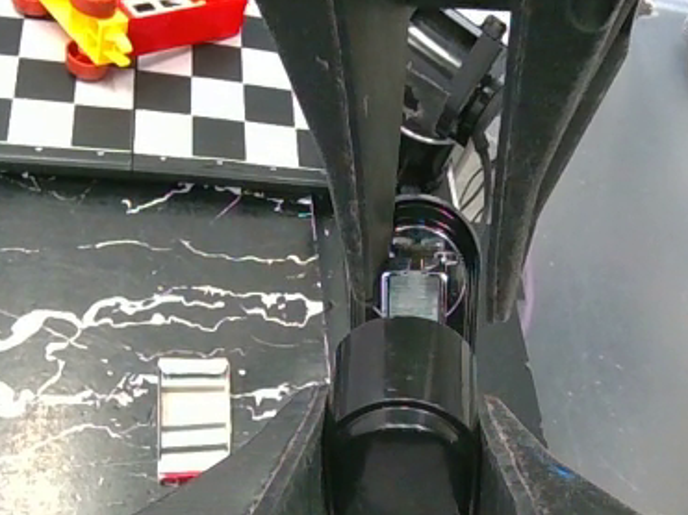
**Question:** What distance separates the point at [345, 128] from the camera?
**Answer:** Estimated at 15.2 cm.

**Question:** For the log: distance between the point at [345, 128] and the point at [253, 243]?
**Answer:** My estimate is 34.7 cm.

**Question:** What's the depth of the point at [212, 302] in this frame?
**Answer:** About 46.2 cm from the camera.

